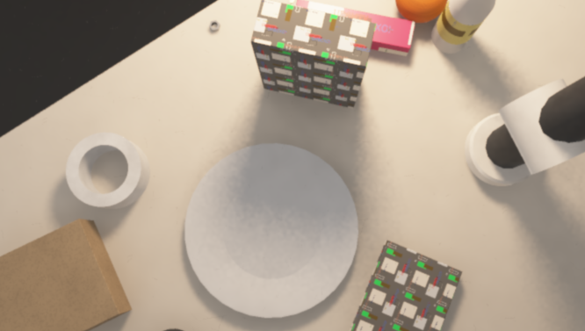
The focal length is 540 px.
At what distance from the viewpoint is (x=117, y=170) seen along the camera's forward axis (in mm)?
881

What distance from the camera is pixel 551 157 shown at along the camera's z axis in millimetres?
652

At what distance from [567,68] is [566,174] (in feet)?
0.575

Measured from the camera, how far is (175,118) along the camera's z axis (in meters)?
0.891

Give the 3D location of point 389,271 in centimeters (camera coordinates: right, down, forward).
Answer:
(14.7, 16.1, 81.8)

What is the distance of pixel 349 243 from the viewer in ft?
2.740

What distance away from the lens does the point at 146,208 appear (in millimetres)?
870

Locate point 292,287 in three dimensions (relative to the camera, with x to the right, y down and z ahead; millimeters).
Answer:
(-1, 188, 835)

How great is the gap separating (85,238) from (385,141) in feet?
1.583

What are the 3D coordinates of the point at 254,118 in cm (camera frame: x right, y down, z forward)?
(-6.2, -7.7, 88.7)

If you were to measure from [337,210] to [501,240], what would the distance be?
0.263 m

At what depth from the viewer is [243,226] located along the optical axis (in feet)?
2.811

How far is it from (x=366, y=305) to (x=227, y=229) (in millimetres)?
244

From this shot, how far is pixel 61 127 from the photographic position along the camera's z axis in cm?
89.4

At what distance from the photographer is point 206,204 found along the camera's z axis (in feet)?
2.805

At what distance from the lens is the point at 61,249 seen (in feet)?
2.648
